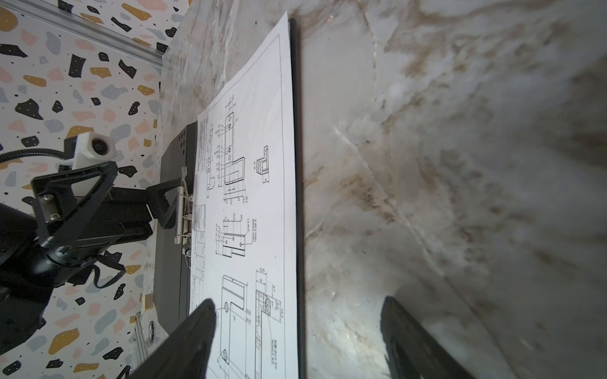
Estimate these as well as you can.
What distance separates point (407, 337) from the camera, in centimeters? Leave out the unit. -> 7.2
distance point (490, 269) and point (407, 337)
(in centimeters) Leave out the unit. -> 3.5
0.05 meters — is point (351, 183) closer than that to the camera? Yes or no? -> no
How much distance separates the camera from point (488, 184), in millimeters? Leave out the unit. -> 74
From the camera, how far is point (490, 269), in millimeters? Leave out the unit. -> 72
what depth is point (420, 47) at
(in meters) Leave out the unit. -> 0.093
